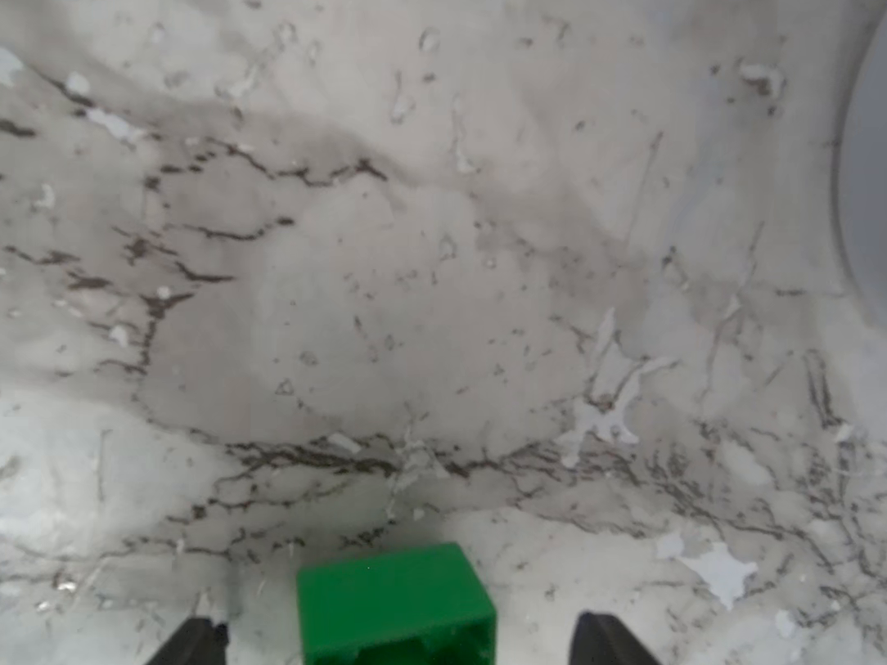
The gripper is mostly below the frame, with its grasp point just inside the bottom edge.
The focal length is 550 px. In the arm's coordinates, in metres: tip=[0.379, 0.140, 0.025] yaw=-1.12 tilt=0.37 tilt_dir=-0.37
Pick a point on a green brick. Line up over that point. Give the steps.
Green brick: pixel (394, 615)
Spot straight below the gripper: (388, 654)
Gap right in the image ≈ 0.000 m
Gap up in the image ≈ 0.009 m
Image right, in the arm's axes = (cos(yaw), sin(yaw)) = (cos(-1.12), sin(-1.12)) = (0.436, -0.900)
Image up, in the arm's axes = (-sin(yaw), cos(yaw)) = (0.900, 0.436)
Move = gap right × image right + gap up × image up = 0.000 × (0.436, -0.900) + 0.009 × (0.900, 0.436) = (0.008, 0.004) m
Goal = tip + move = (0.379, 0.140) + (0.008, 0.004) = (0.387, 0.144) m
Length of the move = √(0.008² + 0.004²) = 0.009 m
Lined up to begin with (within 0.02 m)? 0.009 < 0.02, so yes
